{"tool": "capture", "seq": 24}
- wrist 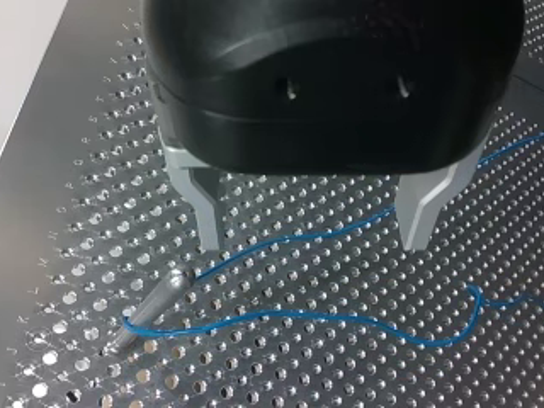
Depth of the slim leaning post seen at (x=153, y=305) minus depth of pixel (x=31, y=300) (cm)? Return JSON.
{"result_cm": -8.3}
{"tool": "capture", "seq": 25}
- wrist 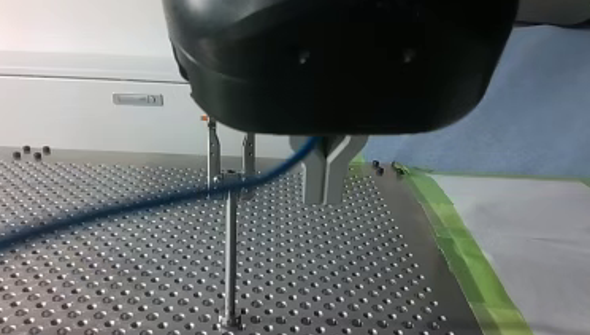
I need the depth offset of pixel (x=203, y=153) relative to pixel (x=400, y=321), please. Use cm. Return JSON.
{"result_cm": 82.9}
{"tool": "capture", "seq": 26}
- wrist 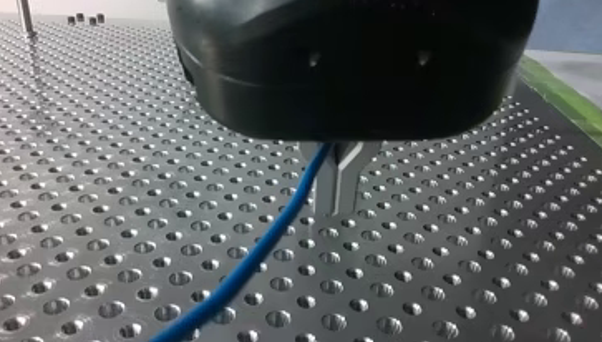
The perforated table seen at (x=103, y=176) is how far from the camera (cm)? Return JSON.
{"result_cm": 27.4}
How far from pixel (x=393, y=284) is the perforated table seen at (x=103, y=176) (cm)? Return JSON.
{"result_cm": 16.8}
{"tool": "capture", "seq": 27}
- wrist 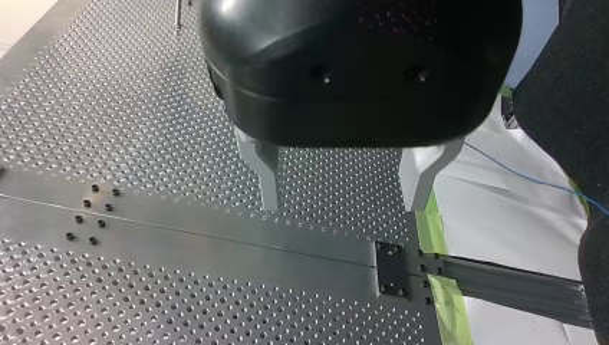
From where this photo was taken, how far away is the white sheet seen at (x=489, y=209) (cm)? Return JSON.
{"result_cm": 88.1}
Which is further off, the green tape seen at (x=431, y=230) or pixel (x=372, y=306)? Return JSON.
{"result": "green tape seen at (x=431, y=230)"}
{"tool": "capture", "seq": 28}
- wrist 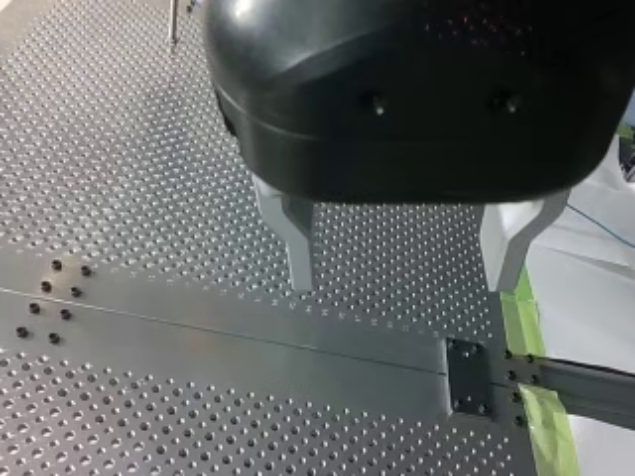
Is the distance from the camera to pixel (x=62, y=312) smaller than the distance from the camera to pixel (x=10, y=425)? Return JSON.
{"result": false}
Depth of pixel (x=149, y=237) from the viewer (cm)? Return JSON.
{"result_cm": 73.1}
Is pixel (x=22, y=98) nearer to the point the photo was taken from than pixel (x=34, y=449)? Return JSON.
{"result": false}
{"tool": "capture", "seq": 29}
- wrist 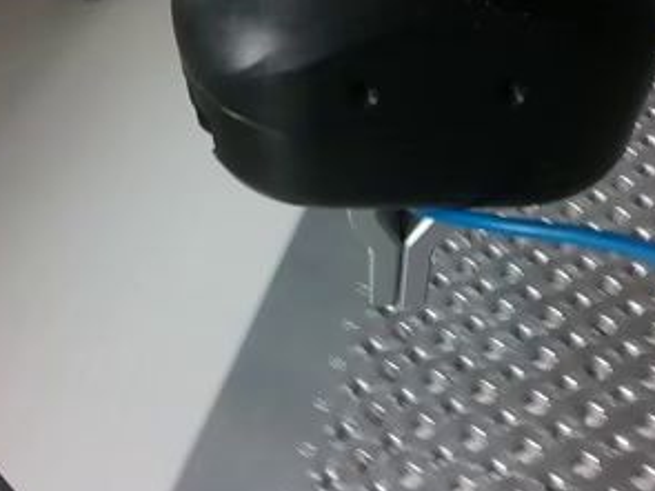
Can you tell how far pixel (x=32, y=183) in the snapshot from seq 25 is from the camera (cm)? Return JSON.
{"result_cm": 60.0}
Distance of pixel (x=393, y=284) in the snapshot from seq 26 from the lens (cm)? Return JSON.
{"result_cm": 20.2}
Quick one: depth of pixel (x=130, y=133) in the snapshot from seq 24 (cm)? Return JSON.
{"result_cm": 41.4}
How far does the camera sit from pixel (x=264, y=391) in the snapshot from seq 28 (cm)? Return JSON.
{"result_cm": 62.0}
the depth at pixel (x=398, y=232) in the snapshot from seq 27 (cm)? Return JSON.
{"result_cm": 76.4}
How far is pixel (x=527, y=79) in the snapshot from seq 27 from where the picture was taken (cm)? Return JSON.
{"result_cm": 117.5}
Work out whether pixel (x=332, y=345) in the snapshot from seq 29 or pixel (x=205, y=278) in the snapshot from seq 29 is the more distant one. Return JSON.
{"result": "pixel (x=205, y=278) in the snapshot from seq 29"}
